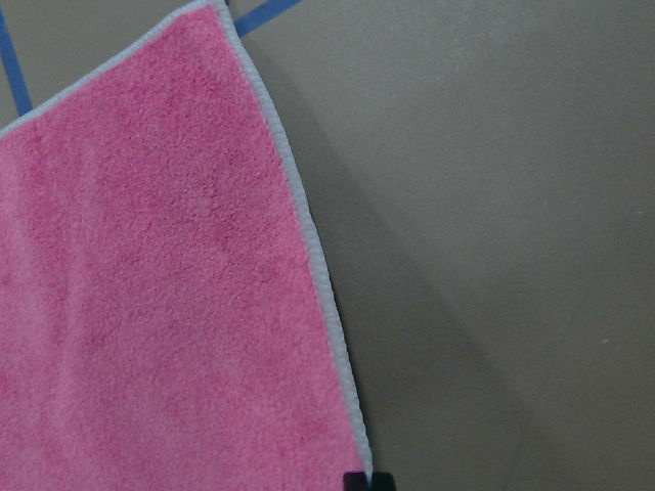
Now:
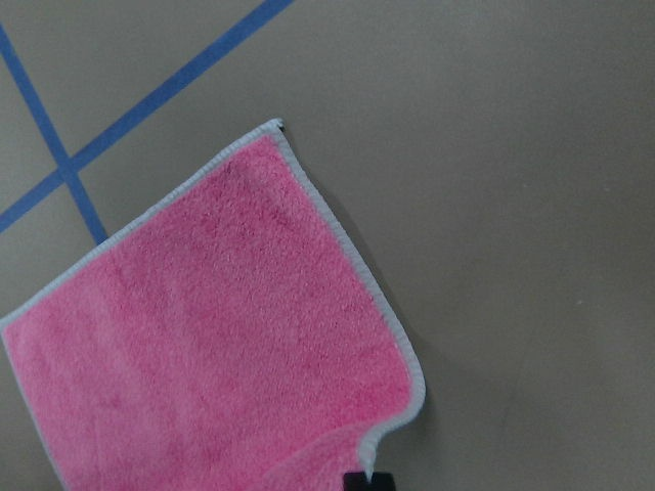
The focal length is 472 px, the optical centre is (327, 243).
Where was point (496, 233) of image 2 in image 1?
[512, 254]
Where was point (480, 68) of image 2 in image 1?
[503, 73]
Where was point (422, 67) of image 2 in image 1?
[439, 68]
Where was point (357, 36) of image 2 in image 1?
[372, 33]
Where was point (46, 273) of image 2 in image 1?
out of view
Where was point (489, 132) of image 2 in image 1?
[510, 141]
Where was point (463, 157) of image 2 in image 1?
[478, 166]
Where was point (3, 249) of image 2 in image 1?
out of view
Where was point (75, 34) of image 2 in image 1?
[75, 14]
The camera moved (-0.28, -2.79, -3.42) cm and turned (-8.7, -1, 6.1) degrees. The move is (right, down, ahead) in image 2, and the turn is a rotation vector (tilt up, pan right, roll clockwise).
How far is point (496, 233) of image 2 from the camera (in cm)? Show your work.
Same point in image 1: (512, 254)
Lens distortion: small
With the camera's turn undone = (512, 254) rotated by (8.7, 1, -6.1) degrees = (520, 161)
Parallax in y = 161 − 233 = -72 px
Pixels from centre = 161 − 243 = -82 px
Depth = (focal length × move down − pixels from centre × move ahead) / parallax = (472 × (-2.79) − (-82) × (-3.42)) / (-72) = (-1316.88 − 280.44) / (-72) = -1597.32 / (-72) = 22.2 cm
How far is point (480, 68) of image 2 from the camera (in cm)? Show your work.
Same point in image 1: (503, 73)
Lens distortion: small
With the camera's turn undone = (503, 73) rotated by (8.7, 1, -6.1) degrees = (501, -35)
Parallax in y = -35 − 68 = -103 px
Pixels from centre = -35 − 243 = -278 px
Depth = (focal length × move down − pixels from centre × move ahead) / parallax = (472 × (-2.79) − (-278) × (-3.42)) / (-103) = (-1316.88 − 950.76) / (-103) = -2267.64 / (-103) = 22.0 cm
